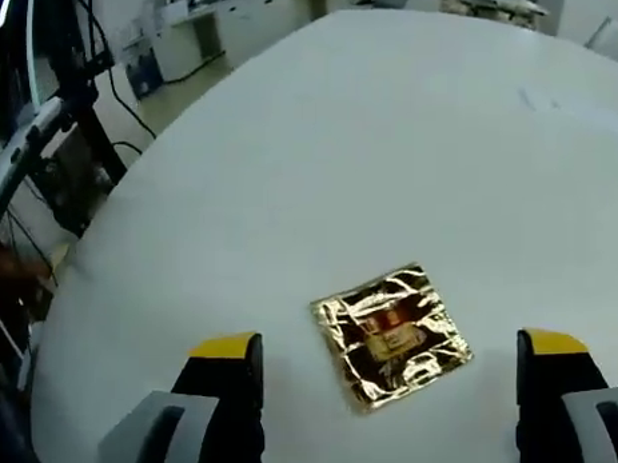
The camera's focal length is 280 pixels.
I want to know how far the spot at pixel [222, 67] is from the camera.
~2.548 meters.
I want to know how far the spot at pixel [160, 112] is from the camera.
~2.149 meters.
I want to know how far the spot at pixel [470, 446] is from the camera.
~0.085 meters.
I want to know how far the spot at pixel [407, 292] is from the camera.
~0.138 meters.
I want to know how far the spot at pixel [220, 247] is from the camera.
~0.188 meters.
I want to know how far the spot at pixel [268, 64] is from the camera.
~0.400 meters.
